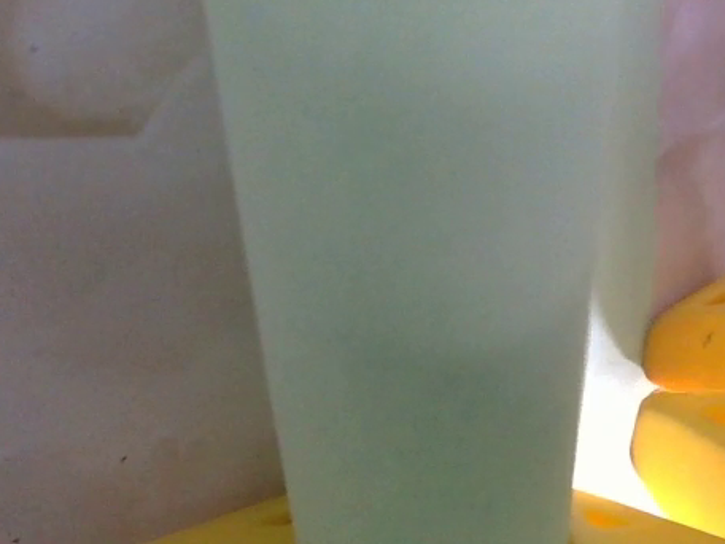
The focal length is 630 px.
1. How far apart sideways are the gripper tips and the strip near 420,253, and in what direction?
Left 2 mm
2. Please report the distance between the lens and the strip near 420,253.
About 49 mm
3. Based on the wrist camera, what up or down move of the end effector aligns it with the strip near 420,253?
Up 53 mm
